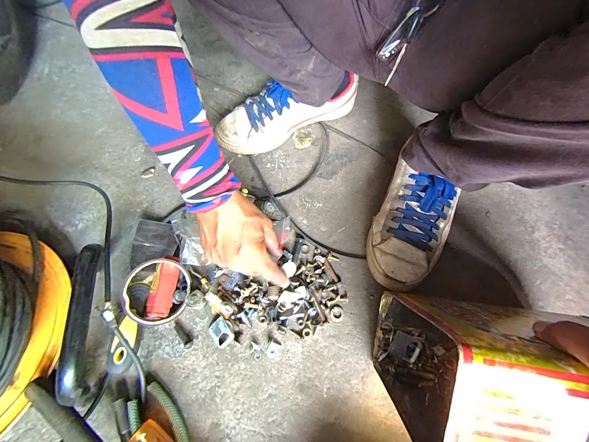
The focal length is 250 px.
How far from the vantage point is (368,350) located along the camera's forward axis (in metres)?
0.345

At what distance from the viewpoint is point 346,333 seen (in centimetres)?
35.5

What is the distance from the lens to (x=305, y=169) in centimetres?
46.9

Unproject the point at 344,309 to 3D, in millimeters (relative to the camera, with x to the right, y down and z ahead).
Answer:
(72, 128, 366)

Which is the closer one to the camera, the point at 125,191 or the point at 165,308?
the point at 165,308

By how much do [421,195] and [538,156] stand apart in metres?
0.169

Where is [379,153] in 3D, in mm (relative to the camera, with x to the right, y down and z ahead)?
(160, -127, 481)

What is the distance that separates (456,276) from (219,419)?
38.8cm

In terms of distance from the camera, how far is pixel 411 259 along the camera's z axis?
35.7 centimetres

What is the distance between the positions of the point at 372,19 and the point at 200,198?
0.268 m

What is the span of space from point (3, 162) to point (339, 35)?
2.048 ft

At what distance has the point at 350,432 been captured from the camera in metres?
0.308

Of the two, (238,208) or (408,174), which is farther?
(408,174)

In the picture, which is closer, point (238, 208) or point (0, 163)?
point (238, 208)

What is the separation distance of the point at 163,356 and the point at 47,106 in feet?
1.871

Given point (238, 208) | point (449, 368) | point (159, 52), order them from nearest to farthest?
point (159, 52) → point (238, 208) → point (449, 368)

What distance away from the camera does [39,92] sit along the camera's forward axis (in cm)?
54.6

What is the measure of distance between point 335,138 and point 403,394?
1.381 ft

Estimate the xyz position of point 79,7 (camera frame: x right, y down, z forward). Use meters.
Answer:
(-0.156, -0.155, 0.184)

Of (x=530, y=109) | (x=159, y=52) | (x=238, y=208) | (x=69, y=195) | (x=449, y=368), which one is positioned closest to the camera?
(x=530, y=109)

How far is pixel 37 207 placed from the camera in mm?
434

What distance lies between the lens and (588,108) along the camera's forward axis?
0.125 m

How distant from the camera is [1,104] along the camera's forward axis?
50.2 cm
